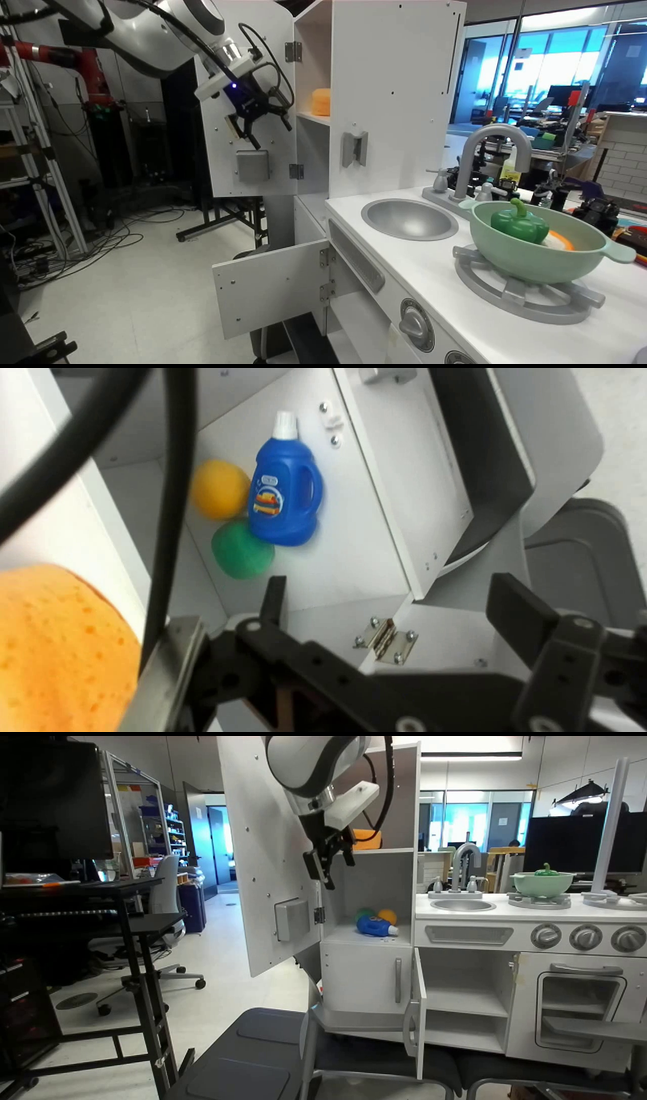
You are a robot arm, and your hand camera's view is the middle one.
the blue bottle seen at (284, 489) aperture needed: 68 mm
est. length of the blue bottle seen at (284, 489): 106 mm
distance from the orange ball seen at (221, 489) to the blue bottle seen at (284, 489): 72 mm
